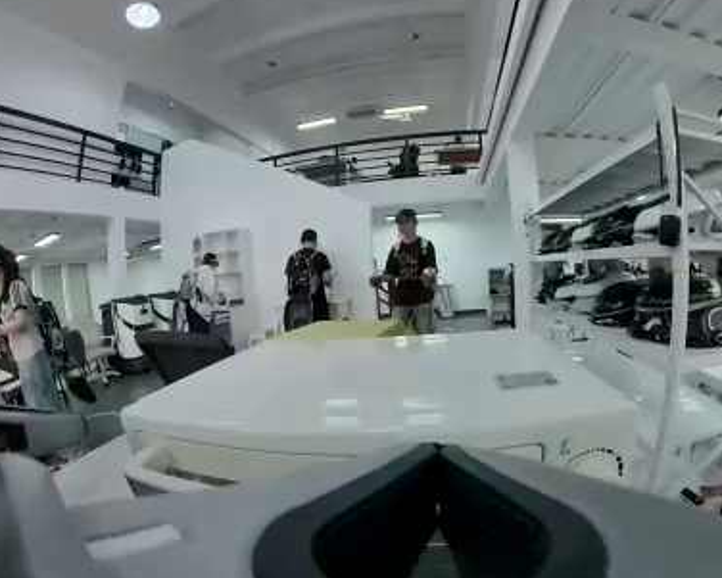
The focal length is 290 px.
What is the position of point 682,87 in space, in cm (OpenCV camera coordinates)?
(239.4, -174.3, 114.0)

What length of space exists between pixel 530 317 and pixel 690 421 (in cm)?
176.4

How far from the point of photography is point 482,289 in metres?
5.435

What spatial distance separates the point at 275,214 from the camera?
416.1 centimetres

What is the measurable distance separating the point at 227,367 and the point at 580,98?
9.958 ft

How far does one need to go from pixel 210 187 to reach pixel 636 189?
17.066 feet

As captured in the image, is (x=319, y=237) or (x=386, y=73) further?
(x=386, y=73)

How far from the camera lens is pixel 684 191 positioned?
1.697ft

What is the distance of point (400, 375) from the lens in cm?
25.8

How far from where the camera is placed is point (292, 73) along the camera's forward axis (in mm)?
5843

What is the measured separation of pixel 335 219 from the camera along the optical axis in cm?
394.8

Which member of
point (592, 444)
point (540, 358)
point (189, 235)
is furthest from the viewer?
point (189, 235)

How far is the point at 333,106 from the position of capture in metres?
7.144

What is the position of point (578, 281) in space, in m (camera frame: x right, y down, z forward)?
(1.475, -0.070, 1.623)

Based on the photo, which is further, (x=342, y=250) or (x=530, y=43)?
(x=342, y=250)

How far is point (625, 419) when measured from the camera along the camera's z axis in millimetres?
122

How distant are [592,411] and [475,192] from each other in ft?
16.950

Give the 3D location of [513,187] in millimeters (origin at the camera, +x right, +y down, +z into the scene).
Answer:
(1413, -1012, 2450)

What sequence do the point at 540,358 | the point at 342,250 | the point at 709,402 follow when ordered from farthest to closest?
the point at 342,250, the point at 709,402, the point at 540,358

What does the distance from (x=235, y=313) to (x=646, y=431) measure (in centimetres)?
470.0

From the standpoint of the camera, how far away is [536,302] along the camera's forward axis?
215.7cm

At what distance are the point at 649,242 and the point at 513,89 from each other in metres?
2.018

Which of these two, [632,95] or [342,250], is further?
[342,250]
